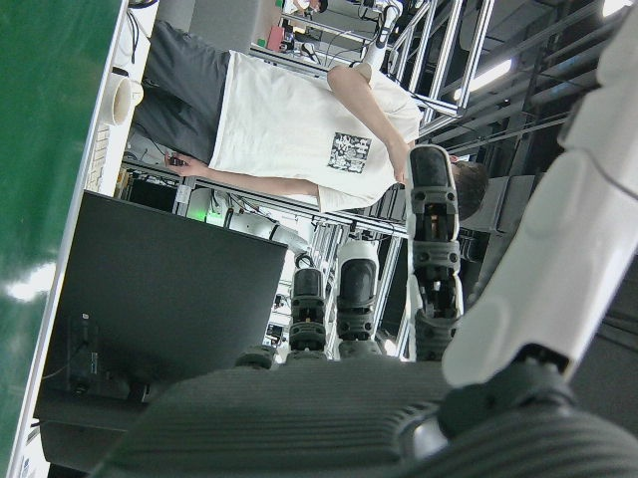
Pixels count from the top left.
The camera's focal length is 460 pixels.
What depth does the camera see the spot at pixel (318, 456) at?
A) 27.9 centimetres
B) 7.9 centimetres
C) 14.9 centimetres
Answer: B
